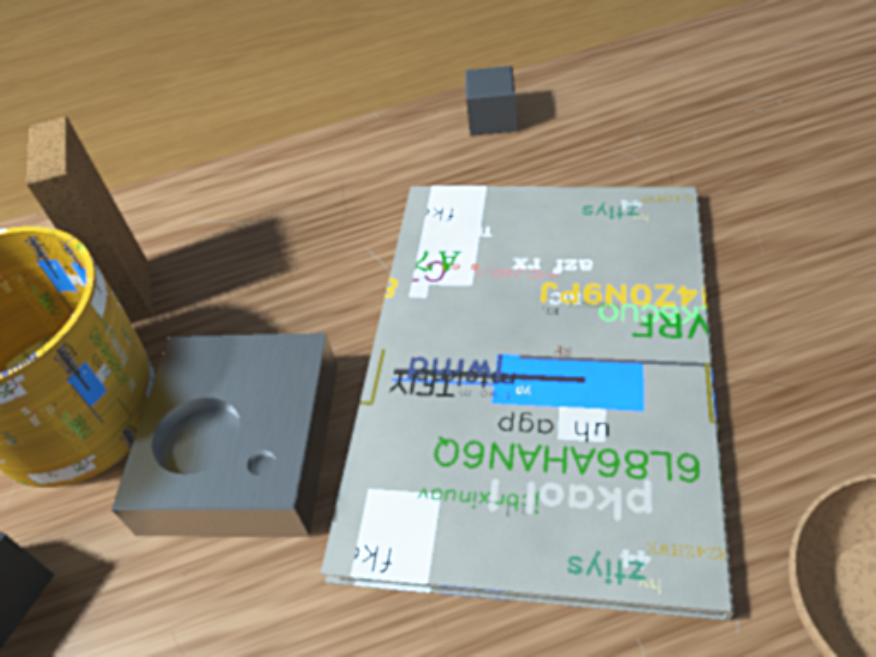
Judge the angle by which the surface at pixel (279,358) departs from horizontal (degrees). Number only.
0

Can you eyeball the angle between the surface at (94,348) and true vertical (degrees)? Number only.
1

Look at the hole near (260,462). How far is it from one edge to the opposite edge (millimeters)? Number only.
11

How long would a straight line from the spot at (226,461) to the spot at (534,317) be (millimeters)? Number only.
150

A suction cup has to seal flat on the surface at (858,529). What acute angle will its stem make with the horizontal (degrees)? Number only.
58

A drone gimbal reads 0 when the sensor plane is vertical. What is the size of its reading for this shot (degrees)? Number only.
50

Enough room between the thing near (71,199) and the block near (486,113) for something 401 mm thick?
no

